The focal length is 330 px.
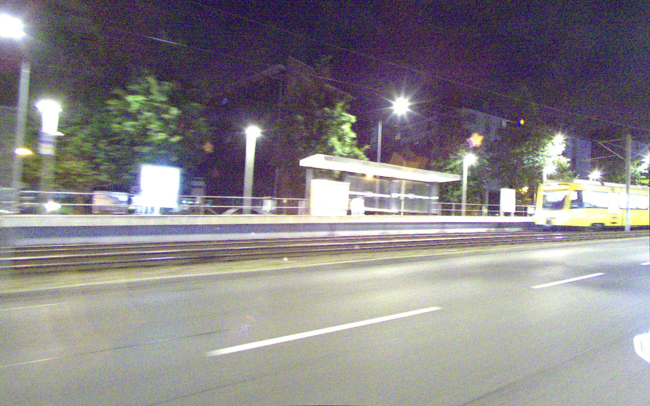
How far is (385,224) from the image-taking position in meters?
20.0

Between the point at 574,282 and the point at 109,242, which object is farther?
the point at 109,242

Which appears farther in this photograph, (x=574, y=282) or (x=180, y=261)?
(x=180, y=261)

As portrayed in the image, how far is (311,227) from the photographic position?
1757 cm

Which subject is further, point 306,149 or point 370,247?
point 306,149

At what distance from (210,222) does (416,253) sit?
979cm

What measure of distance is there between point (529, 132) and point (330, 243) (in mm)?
42883

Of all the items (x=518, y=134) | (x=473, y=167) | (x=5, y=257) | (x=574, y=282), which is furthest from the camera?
(x=518, y=134)

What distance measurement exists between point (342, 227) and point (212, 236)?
22.8 ft

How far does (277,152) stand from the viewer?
3054 cm

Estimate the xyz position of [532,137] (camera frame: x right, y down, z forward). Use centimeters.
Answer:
(2705, -858, 4400)

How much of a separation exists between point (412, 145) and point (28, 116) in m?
63.4

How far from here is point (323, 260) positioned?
7581mm

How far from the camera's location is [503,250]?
10.9 metres

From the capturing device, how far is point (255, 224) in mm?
16138

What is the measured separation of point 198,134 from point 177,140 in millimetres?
2865

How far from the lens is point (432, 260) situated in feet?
28.7

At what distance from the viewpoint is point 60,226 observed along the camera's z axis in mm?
12511

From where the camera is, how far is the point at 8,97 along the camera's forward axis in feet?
87.8

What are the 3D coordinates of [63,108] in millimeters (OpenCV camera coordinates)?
(-20954, -7427, 26436)

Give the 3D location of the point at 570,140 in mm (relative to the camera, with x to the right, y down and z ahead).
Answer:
(57192, -14742, 78537)

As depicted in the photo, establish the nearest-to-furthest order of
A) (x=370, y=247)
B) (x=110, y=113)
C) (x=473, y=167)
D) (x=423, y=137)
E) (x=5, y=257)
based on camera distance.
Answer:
(x=5, y=257)
(x=370, y=247)
(x=110, y=113)
(x=473, y=167)
(x=423, y=137)

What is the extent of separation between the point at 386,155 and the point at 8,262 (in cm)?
7538
